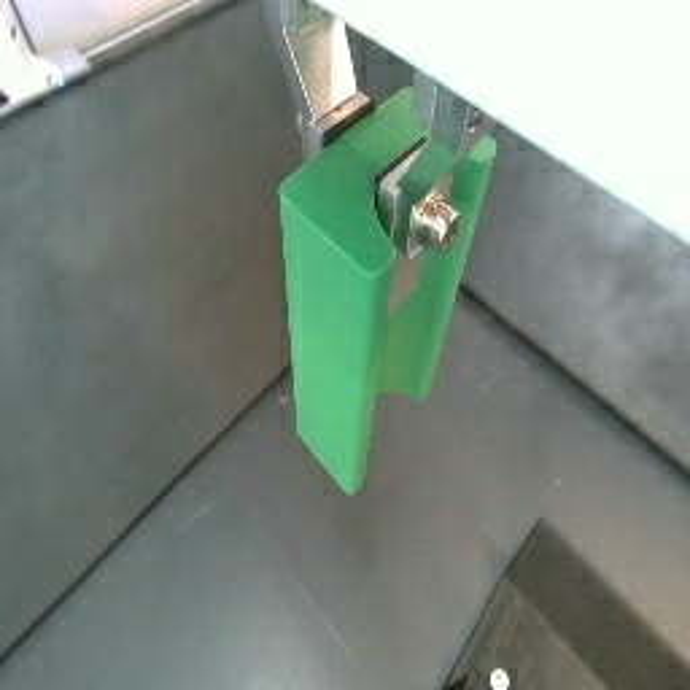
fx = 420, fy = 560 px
How do the surface at <359, 276> and the surface at <227, 464> compare, which is closer to the camera?
the surface at <359, 276>

Distance of the surface at <249, 359> relative to the surface at <359, 276>?
9.7 inches

I need to know which of the surface at <106, 408> and the surface at <249, 359> is farther from the camera.
the surface at <249, 359>

Can you tell how far the surface at <381, 216> is from the camera?
5.0 inches

Not the pixel distance, the real one: how far is the surface at <381, 216> from the surface at <516, 491>?
10.2 inches

Tell me the depth offset from the surface at <413, 653> to the surface at <516, 491>.
1.9 inches

